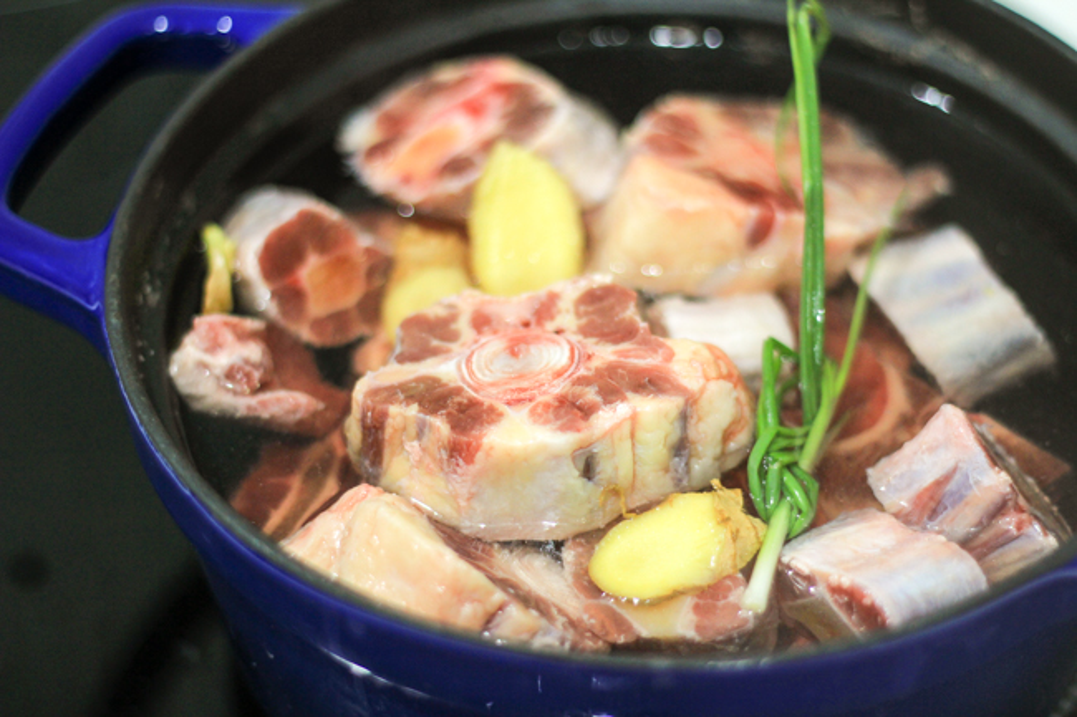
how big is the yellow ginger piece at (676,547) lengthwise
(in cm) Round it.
Somewhere around 4 centimetres.
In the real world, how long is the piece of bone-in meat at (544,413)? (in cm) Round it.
9 centimetres, roughly.
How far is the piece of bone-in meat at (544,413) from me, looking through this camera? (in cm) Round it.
It's about 34 centimetres away.
